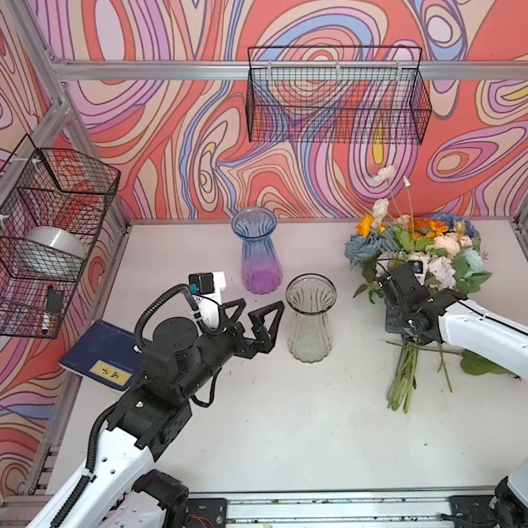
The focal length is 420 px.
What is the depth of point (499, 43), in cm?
91.9
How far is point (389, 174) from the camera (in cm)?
103.9
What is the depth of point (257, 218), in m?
0.975
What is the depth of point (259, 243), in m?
0.931
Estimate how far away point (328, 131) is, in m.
1.085
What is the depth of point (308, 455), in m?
0.825
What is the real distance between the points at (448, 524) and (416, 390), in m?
0.249
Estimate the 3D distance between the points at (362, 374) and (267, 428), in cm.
23.3
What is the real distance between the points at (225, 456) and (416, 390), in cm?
42.1
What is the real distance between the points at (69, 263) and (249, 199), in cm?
58.5
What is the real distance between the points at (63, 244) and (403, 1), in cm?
81.4
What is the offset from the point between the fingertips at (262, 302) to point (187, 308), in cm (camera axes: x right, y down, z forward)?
-9.8, -0.3, -11.4
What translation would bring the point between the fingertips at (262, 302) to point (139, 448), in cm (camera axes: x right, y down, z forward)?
-12.5, 15.2, -22.3
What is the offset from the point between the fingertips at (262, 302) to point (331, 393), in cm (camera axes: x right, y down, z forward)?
13.2, 21.4, 18.4
